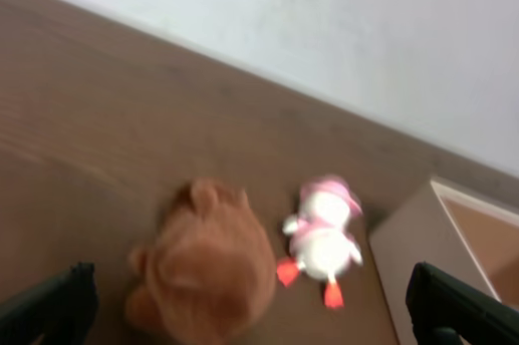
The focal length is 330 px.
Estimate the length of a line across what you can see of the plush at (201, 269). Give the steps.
Physical size ≈ 7.9 cm
Edge pixels: (160, 234), (258, 318)
Size in the image = sqrt((258 - 160)^2 + (318 - 234)^2) = 129 px
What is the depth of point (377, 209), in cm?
43.8
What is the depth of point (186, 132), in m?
0.390
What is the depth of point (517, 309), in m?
0.365
